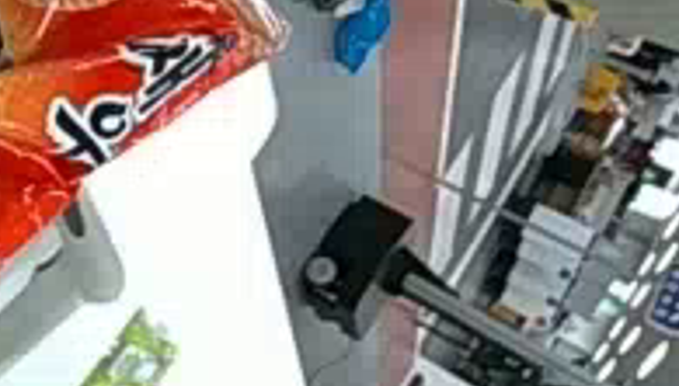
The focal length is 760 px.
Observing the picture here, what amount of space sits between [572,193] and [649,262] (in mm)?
1255

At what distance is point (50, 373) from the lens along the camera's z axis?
0.749 metres

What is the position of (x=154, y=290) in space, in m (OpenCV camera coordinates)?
(-0.208, 0.109, 0.841)

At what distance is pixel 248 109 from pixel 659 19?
79.82 inches

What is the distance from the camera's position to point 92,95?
0.226m

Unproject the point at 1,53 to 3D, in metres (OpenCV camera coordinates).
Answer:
(-0.103, -0.042, 0.214)

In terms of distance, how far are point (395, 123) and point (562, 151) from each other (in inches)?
262.77

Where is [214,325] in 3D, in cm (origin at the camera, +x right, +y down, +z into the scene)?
(-17.5, 18.0, 104.9)

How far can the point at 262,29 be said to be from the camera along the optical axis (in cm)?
25.2

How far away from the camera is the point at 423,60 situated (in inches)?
165.56

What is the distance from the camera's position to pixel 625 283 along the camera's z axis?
10.443 meters

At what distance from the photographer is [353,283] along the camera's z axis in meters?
3.997

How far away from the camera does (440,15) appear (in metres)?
4.074

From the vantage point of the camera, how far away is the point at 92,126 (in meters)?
0.231

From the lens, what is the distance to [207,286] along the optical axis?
969 millimetres
